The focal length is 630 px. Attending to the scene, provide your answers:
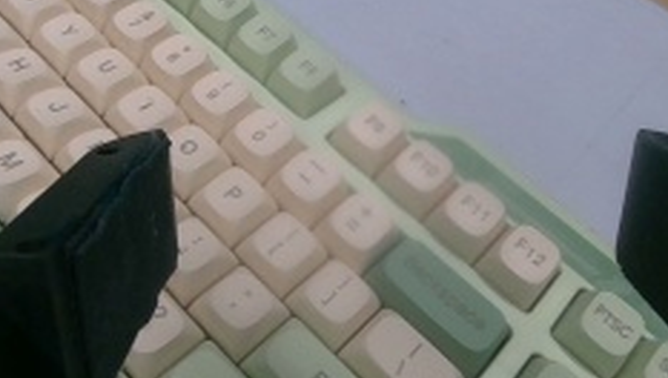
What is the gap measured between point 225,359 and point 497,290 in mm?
75

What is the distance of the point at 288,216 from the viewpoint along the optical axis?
0.541 feet

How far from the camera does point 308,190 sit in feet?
0.56

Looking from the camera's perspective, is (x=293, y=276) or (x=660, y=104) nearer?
(x=293, y=276)

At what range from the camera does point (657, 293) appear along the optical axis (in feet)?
0.30

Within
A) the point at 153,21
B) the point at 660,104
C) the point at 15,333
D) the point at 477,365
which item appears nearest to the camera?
the point at 15,333

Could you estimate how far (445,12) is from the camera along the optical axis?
0.973 ft

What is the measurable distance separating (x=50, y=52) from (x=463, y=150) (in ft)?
0.42

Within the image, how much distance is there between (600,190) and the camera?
247 millimetres

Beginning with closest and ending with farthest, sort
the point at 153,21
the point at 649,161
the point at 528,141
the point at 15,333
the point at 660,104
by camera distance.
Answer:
the point at 15,333 → the point at 649,161 → the point at 153,21 → the point at 528,141 → the point at 660,104

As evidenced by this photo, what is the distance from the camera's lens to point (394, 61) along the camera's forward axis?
26.5 cm

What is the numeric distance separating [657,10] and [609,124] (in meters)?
0.12

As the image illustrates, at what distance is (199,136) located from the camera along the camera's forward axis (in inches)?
6.85

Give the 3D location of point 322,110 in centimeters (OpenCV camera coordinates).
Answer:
(-0.3, -2.5, 19.5)

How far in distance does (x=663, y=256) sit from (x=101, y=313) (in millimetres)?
76

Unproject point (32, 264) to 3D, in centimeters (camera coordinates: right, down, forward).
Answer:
(-3.1, 0.8, 6.5)

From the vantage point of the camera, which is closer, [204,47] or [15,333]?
[15,333]

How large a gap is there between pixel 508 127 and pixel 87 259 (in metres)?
0.21

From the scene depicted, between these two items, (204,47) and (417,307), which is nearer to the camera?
(417,307)

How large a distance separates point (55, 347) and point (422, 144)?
130 millimetres

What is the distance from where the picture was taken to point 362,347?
0.15 metres

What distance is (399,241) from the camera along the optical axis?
0.17 m

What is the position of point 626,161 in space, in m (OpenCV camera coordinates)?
(0.125, -0.012, 0.262)
